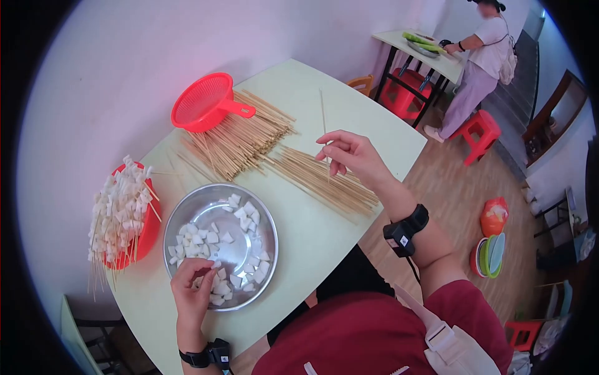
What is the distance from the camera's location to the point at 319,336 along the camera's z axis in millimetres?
199

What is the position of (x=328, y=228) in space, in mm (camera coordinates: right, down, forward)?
(38, 86, 368)

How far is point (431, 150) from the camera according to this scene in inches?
58.30

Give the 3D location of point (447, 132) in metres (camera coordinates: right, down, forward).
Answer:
(1.279, -0.478, 1.406)

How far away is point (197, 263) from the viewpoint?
0.249 m

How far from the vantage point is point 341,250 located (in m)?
0.349

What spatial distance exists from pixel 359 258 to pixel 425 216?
0.410 meters

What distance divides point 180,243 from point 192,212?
0.239 ft

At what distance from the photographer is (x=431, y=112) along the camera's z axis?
5.560ft

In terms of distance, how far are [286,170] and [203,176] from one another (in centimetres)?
19.9

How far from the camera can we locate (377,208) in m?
0.393

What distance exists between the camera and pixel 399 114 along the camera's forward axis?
4.255 feet

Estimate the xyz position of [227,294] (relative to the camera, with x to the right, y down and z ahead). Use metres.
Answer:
(-0.153, 0.206, 0.292)

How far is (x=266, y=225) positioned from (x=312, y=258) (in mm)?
106

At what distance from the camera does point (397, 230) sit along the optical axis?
0.274 meters

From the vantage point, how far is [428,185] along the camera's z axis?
1.286 metres
